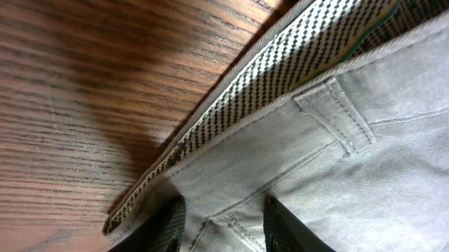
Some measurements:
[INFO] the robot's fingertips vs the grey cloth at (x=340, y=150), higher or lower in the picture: Lower
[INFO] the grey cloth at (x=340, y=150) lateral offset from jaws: Right: 2.0 in
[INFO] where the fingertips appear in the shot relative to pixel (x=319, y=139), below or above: Below
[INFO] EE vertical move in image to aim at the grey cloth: Up
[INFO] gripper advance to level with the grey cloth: 0.5 in
